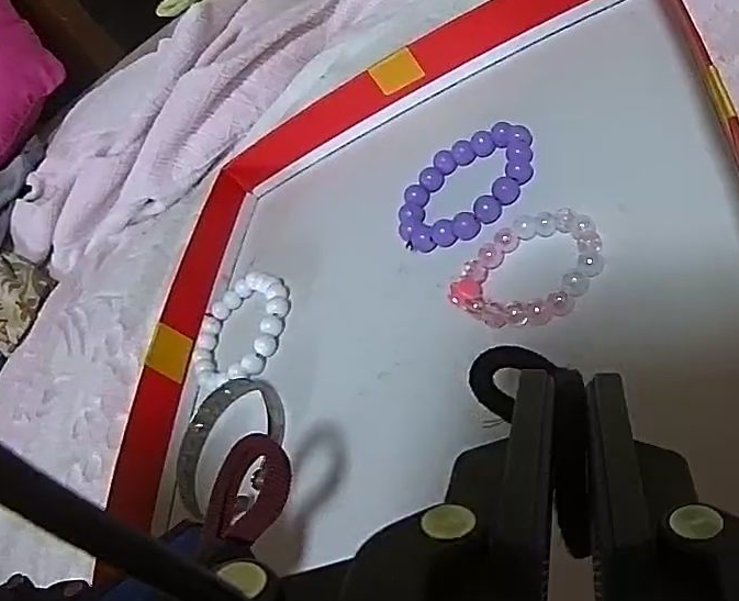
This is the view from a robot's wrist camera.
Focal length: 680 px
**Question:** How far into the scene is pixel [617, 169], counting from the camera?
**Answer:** 20.9 centimeters

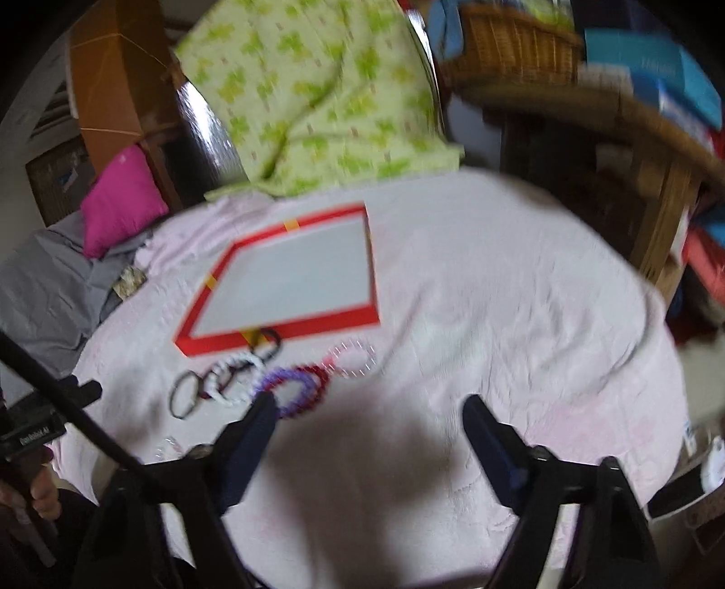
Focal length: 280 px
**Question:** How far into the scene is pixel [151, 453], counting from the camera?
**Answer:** 20.8 centimeters

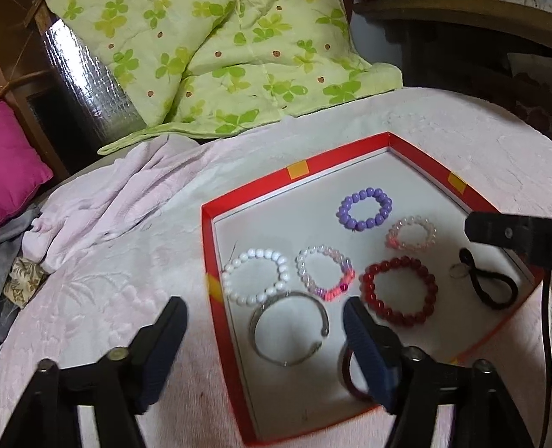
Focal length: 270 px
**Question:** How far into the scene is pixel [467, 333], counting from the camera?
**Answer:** 14.7 centimeters

